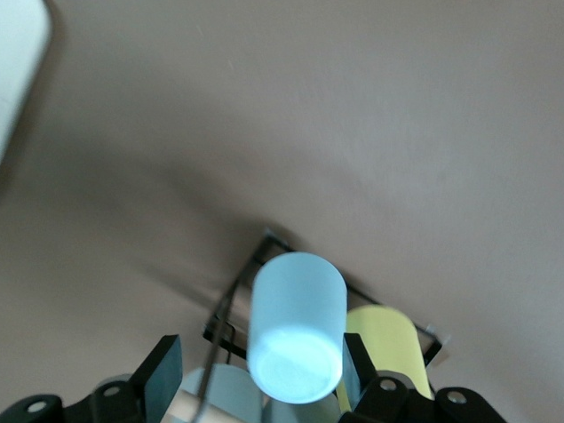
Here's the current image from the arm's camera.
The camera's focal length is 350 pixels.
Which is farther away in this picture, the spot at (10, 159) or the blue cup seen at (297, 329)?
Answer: the spot at (10, 159)
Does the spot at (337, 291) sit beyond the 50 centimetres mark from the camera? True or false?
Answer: false
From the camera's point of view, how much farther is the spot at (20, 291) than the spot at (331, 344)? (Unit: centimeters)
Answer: 15.1 centimetres
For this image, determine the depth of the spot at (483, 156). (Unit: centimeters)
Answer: 33.3 centimetres
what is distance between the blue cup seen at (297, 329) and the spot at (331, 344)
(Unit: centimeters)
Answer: 2.3 centimetres
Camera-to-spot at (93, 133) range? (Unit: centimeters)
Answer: 32.3 centimetres
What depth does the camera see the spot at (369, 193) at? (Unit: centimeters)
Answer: 34.0 centimetres
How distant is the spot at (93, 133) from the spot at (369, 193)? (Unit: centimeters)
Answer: 26.9 centimetres
